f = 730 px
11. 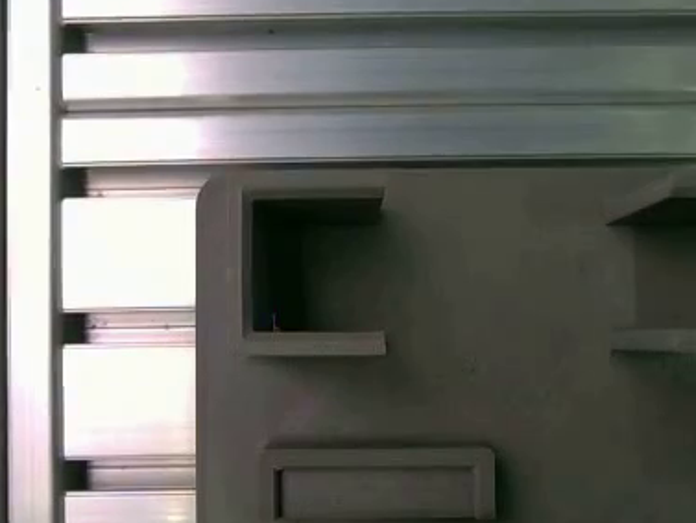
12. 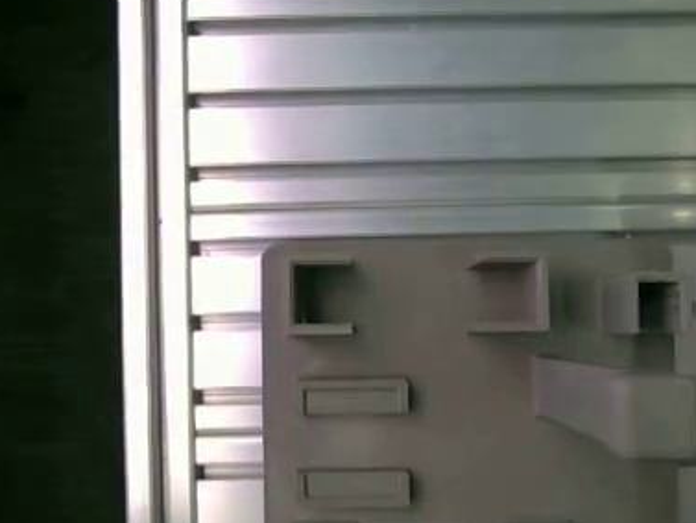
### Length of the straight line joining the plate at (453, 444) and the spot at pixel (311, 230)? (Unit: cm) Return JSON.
{"answer_cm": 13.7}

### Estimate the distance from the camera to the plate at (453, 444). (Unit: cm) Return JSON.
{"answer_cm": 38.0}

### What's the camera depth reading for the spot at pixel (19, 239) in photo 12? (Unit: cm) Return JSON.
{"answer_cm": 124.5}

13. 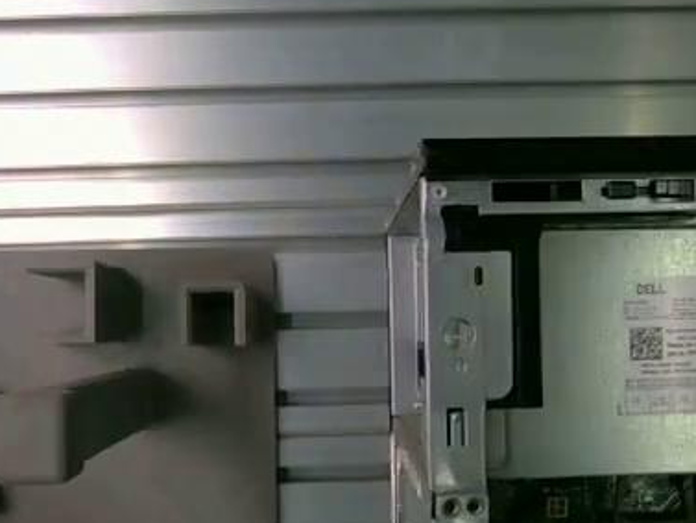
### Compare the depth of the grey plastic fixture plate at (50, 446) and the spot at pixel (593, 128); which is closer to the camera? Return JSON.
{"answer": "grey plastic fixture plate at (50, 446)"}

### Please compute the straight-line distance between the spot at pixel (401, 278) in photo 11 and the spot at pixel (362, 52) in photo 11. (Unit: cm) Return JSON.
{"answer_cm": 6.5}

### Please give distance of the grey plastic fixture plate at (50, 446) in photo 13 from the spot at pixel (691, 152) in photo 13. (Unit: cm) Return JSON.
{"answer_cm": 21.7}

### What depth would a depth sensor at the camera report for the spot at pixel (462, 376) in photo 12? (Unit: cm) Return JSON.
{"answer_cm": 38.3}

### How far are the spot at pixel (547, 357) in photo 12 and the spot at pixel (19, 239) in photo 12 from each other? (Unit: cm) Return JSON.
{"answer_cm": 109.6}

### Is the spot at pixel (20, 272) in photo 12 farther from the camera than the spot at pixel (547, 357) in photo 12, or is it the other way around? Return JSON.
{"answer": "spot at pixel (20, 272) in photo 12"}

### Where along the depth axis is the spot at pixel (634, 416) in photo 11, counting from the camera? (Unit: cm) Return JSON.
{"answer_cm": 19.1}

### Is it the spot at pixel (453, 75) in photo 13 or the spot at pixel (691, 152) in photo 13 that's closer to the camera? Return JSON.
{"answer": "spot at pixel (691, 152) in photo 13"}

